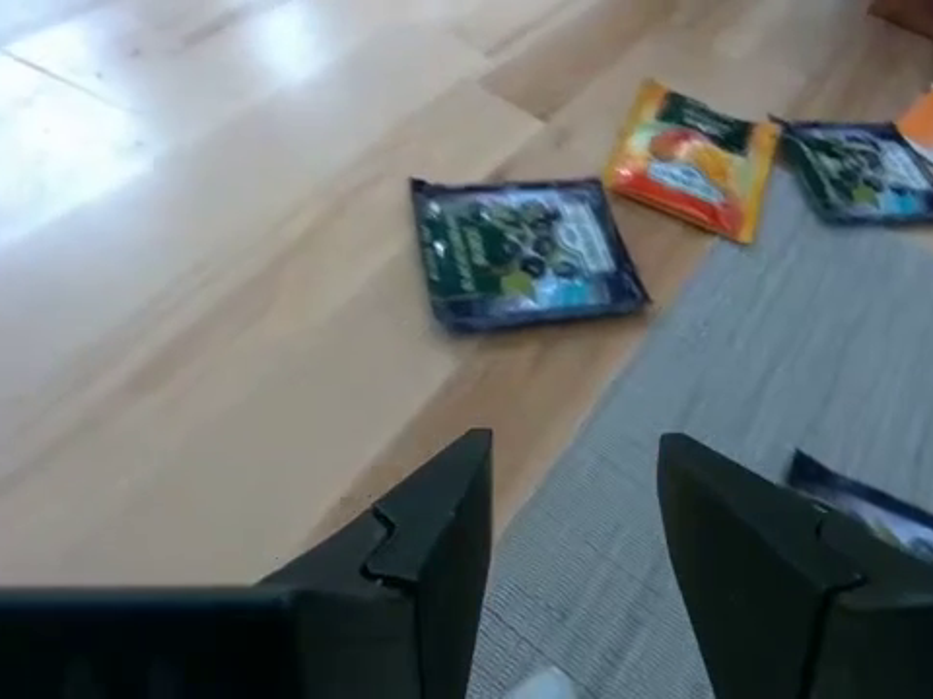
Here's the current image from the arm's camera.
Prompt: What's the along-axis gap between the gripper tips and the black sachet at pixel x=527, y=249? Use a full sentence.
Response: The axial distance from the jaws to the black sachet at pixel x=527, y=249 is 12.3 centimeters.

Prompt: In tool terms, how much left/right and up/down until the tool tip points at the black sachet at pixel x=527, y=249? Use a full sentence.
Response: For the TCP to aim directly at the black sachet at pixel x=527, y=249, the required in-plane correction is 1.2 centimeters to the left and 1.5 centimeters up.

